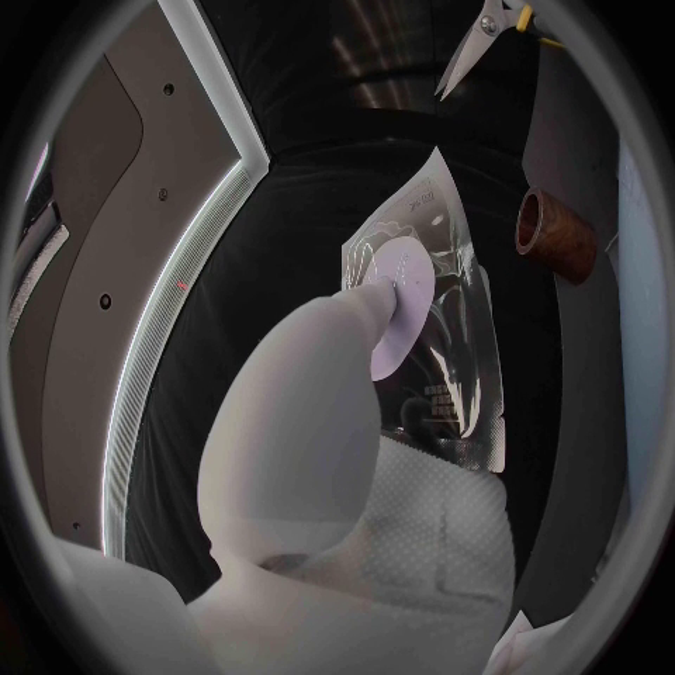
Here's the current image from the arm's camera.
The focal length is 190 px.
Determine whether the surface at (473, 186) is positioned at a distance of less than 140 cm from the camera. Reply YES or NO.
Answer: YES
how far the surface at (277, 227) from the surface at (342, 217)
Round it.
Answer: 38 cm
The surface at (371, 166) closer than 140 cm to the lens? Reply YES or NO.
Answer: YES
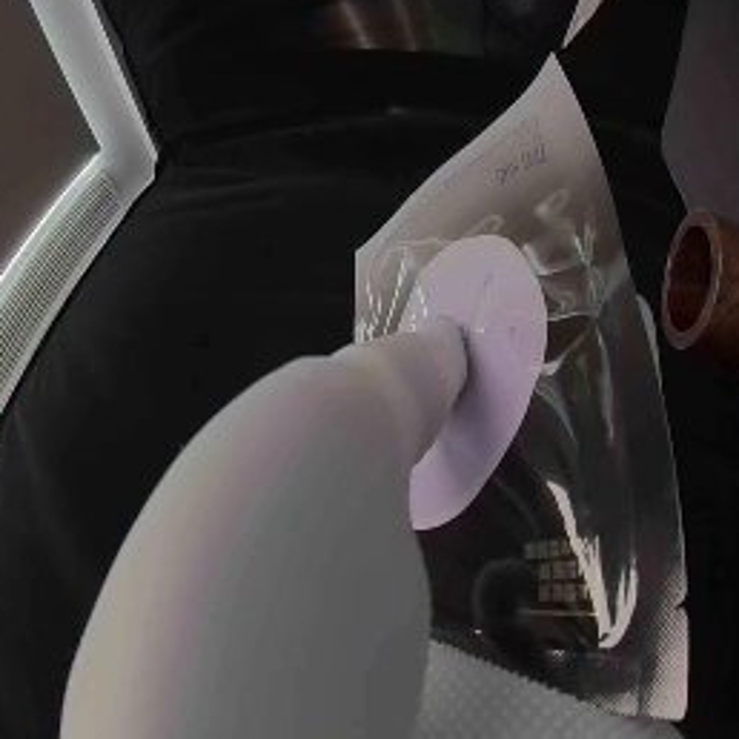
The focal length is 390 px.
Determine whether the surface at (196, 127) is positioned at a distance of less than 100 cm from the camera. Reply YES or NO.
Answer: NO
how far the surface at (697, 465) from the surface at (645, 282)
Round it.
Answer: 33 cm
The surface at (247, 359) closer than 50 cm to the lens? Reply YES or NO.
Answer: NO
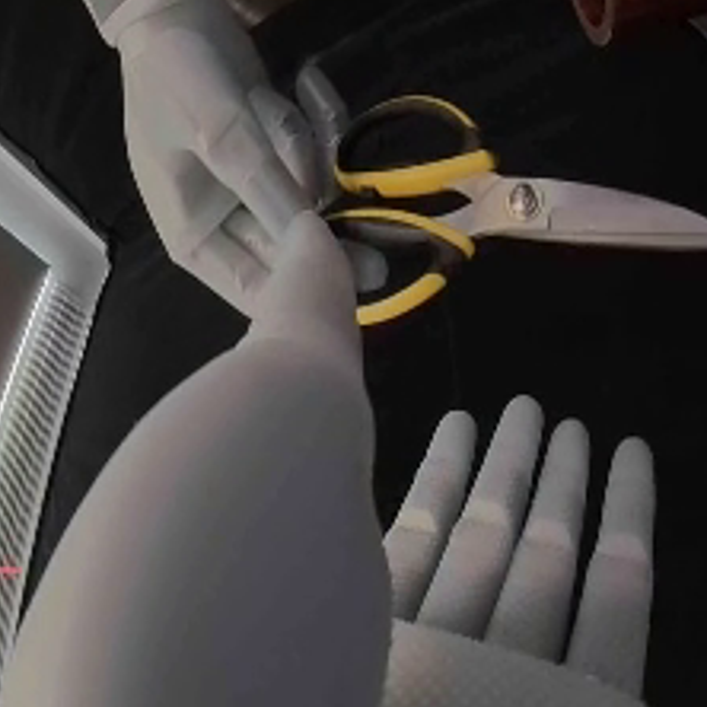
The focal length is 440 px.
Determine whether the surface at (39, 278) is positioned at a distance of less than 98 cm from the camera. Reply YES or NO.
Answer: NO
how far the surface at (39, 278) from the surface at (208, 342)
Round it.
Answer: 85 cm
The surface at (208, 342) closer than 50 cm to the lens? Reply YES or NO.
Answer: NO
